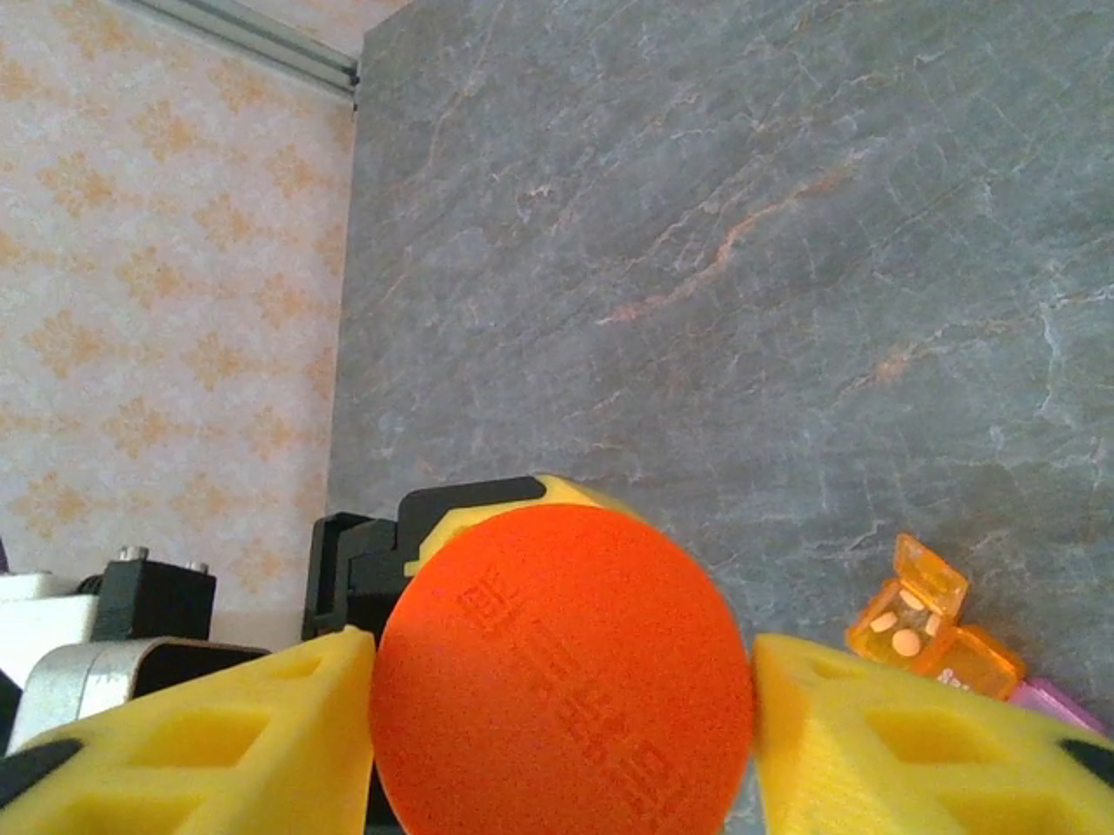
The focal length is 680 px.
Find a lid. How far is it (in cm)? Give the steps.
Location: (563, 679)
Opposite edges: (375, 669), (749, 669)
Span in pixels = 749 - 375 = 374 px
Real span ≈ 4.8 cm
Depth = focal length × real span / span in pixels = 680 × 4.8 / 374 = 8.7 cm
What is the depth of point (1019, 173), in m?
0.28
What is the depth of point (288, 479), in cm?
74.3
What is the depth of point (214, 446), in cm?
69.0
